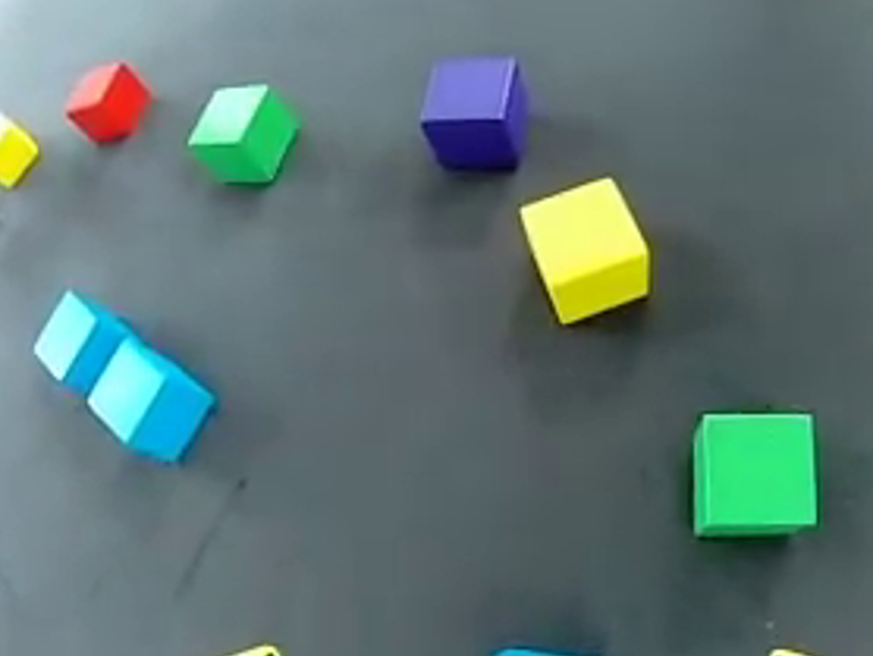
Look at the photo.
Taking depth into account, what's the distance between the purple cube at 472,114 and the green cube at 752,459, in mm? Estimated: 144 mm.
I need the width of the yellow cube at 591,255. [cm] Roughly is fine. 3 cm, roughly.
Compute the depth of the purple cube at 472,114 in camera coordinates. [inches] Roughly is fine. That's 8 in.
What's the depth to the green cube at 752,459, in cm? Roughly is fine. 17 cm.
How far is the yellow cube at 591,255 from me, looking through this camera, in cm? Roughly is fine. It's about 19 cm away.
